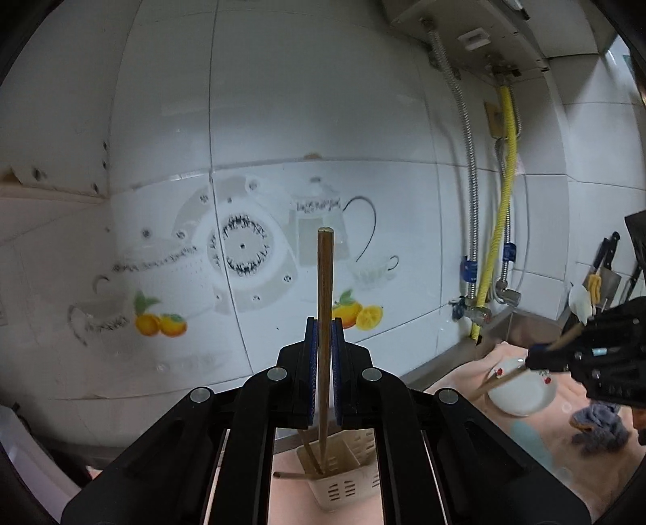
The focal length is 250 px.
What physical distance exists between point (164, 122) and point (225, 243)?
0.156 metres

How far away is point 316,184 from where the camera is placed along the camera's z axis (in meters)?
0.281

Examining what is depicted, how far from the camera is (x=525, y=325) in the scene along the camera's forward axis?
1.608 ft

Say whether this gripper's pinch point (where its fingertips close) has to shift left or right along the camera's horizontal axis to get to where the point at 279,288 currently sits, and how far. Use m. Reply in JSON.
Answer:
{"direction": "left", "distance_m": 0.053}

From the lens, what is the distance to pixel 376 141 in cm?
30.3

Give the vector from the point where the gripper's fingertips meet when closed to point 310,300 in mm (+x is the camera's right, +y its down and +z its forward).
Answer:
(-18, 13, 173)

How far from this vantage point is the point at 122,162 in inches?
7.27

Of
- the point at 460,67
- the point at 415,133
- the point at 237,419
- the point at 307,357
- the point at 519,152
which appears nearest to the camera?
the point at 237,419

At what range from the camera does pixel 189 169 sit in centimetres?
22.1

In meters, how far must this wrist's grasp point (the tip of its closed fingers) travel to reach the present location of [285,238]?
0.165

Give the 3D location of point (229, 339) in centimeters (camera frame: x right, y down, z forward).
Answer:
(-11.4, 9.2, 26.9)

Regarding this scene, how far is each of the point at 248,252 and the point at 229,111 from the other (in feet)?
0.531

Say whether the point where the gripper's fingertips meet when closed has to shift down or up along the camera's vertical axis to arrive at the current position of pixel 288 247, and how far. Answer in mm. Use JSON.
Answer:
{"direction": "up", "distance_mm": 51}

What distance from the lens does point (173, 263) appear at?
23.0cm

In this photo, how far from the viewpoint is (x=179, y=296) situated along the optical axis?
23.7 centimetres

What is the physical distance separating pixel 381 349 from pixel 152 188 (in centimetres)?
38.1

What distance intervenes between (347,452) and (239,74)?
49.3 cm

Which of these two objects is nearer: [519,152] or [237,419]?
[237,419]

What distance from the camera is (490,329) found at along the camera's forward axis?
47.9 cm

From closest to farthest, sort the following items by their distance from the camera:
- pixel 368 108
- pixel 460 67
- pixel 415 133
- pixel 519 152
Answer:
pixel 368 108 → pixel 415 133 → pixel 460 67 → pixel 519 152

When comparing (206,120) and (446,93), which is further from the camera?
(446,93)

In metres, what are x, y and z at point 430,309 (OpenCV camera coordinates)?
(0.181, 0.083, 0.400)

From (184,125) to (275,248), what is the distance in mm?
176

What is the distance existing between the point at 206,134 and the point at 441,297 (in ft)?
1.417

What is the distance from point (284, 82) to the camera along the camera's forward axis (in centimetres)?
24.1

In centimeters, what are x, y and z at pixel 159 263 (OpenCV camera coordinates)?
(-17.6, 0.2, 22.3)

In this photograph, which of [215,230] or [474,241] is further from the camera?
[474,241]
